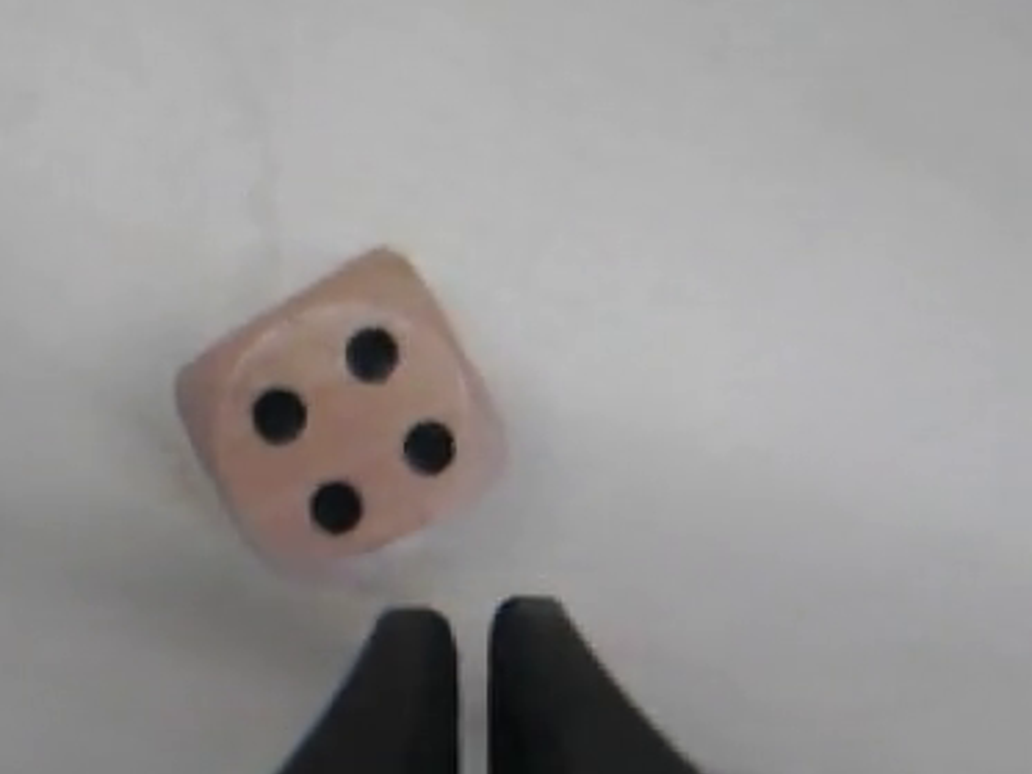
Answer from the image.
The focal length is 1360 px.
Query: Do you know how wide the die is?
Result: 0.029 m
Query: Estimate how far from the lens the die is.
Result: 0.140 m
